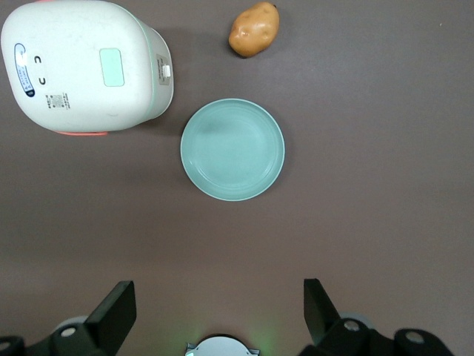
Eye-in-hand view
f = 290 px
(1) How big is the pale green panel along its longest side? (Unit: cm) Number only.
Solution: 4.5
